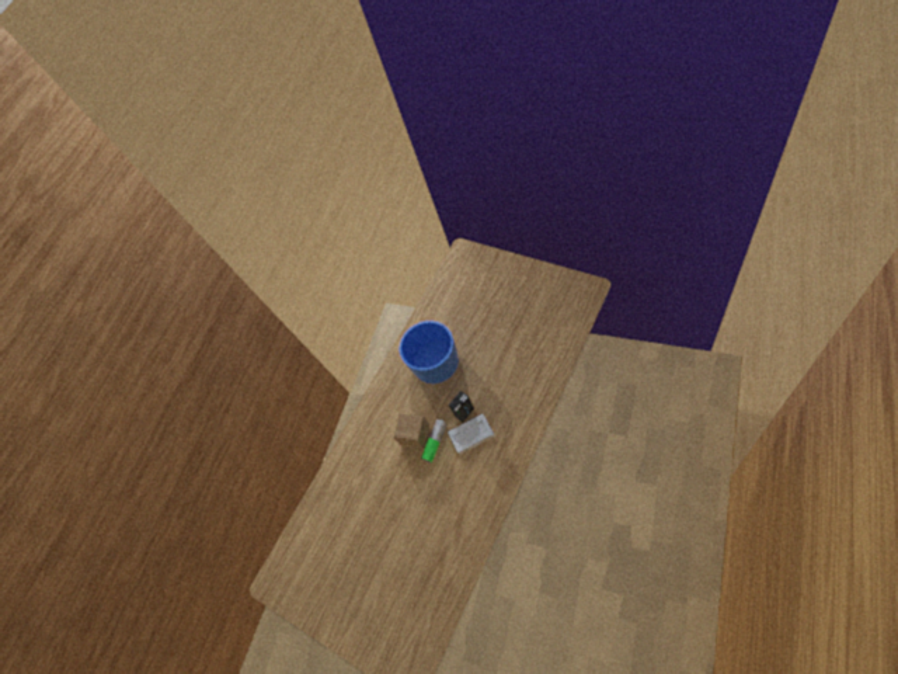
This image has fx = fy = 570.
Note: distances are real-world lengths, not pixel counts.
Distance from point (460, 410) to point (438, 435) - 2.1 inches
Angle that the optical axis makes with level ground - 58 degrees
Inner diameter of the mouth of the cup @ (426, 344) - 3.2 inches
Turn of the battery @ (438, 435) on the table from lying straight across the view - 68 degrees
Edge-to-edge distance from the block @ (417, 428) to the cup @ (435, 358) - 2.6 inches
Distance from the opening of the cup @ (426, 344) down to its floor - 2.3 inches
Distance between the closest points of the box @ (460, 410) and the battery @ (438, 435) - 0.7 inches
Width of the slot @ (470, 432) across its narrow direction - 0.7 inches
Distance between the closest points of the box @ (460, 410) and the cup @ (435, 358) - 2.0 inches
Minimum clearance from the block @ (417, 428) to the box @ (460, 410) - 1.6 inches
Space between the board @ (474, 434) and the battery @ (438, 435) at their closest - 0.3 inches
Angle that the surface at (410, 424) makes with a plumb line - 90 degrees
